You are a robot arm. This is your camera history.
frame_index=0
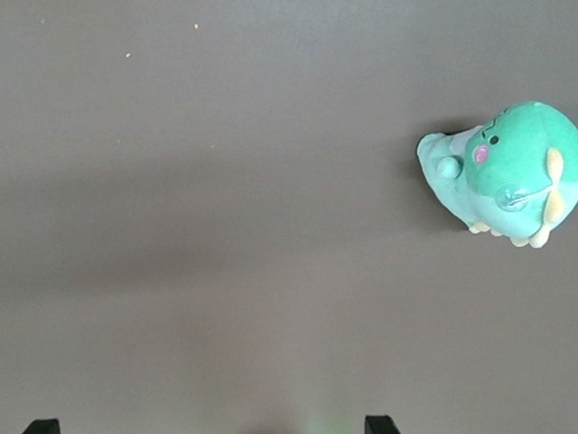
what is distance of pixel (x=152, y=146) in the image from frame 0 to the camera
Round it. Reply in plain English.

Pixel (x=152, y=146) in the image from frame 0 lies at roughly 60 cm from the camera.

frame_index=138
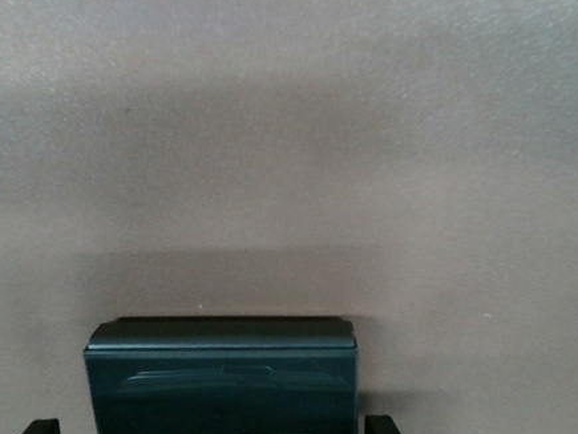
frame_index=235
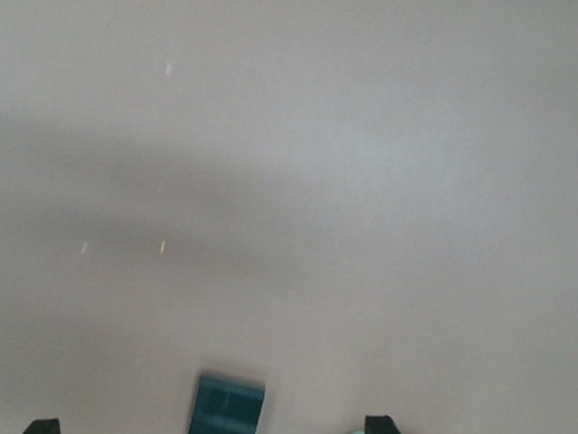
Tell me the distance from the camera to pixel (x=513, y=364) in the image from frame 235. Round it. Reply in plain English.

In camera coordinates, pixel (x=513, y=364) in the image from frame 235 has a depth of 55 cm.

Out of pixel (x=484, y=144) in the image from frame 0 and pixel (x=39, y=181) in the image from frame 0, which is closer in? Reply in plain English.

Of pixel (x=484, y=144) in the image from frame 0 and pixel (x=39, y=181) in the image from frame 0, the one in front from the camera's view is pixel (x=484, y=144) in the image from frame 0.

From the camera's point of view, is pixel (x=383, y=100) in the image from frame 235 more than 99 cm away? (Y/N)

N

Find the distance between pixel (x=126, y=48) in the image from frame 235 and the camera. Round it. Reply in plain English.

The camera's distance to pixel (x=126, y=48) in the image from frame 235 comes out to 50 cm.

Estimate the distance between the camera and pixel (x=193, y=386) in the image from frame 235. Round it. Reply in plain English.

The range from the camera to pixel (x=193, y=386) in the image from frame 235 is 55 cm.

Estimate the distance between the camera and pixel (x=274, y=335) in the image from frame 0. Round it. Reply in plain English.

From the lens, pixel (x=274, y=335) in the image from frame 0 is about 68 cm away.

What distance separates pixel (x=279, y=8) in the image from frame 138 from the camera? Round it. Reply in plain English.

Along the camera's viewing axis, pixel (x=279, y=8) in the image from frame 138 is 12 cm out.

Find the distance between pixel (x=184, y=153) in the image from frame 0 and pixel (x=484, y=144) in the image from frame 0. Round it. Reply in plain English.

Straight-line distance, pixel (x=184, y=153) in the image from frame 0 to pixel (x=484, y=144) in the image from frame 0: 32 cm.

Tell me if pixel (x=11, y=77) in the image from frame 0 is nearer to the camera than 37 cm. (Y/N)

N

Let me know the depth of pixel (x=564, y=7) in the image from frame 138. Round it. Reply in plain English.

Pixel (x=564, y=7) in the image from frame 138 appears at a camera distance of 12 cm.

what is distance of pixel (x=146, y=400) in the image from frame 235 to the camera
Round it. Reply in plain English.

Pixel (x=146, y=400) in the image from frame 235 appears at a camera distance of 55 cm.

